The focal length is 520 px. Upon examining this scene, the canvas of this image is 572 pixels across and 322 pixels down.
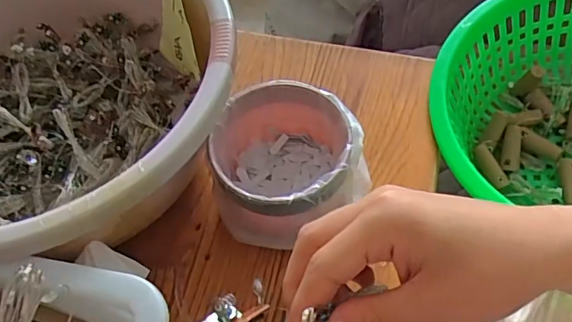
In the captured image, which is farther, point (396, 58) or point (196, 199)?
point (396, 58)

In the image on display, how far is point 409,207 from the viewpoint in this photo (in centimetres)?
21.3

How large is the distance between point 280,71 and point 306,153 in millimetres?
128

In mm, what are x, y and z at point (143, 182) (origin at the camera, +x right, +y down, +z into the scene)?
(-93, 14, 337)

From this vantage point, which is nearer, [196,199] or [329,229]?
[329,229]

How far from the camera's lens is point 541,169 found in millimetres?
556

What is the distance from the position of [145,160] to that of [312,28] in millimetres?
815

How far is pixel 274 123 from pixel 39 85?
0.233 m

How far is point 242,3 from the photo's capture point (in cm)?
133.8

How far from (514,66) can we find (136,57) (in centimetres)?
42.0

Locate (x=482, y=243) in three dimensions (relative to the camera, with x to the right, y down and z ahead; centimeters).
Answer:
(7.8, 3.3, 20.6)

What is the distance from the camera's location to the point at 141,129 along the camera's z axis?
47.7 cm

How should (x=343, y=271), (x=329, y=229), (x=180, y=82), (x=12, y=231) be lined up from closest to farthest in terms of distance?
(x=343, y=271) < (x=329, y=229) < (x=12, y=231) < (x=180, y=82)

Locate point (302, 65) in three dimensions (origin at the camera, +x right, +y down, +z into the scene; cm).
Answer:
(1.8, -10.4, 56.6)

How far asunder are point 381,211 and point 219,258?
26.0 cm

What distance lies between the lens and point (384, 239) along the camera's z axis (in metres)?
0.211

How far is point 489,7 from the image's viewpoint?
0.542 metres

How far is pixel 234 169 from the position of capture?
470mm

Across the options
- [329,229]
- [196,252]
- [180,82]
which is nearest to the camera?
[329,229]

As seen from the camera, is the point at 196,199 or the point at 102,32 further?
the point at 102,32

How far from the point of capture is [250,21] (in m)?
1.291

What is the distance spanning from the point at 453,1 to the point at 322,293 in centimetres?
62.2

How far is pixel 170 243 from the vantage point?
17.90 inches
